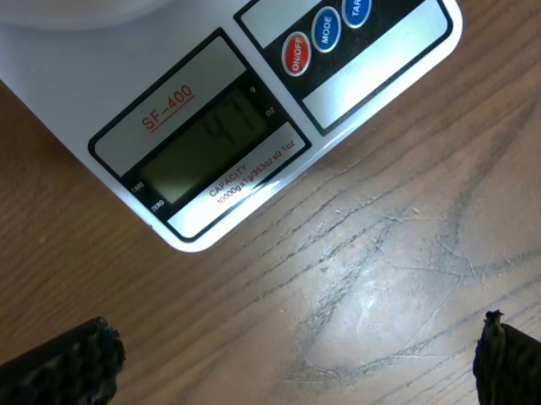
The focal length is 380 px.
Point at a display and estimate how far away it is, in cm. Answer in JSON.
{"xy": [217, 141], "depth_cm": 14.9}
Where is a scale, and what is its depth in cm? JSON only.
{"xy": [198, 97], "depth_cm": 14.3}
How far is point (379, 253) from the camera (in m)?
0.188
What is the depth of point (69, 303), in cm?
17.9
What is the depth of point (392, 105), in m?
0.171
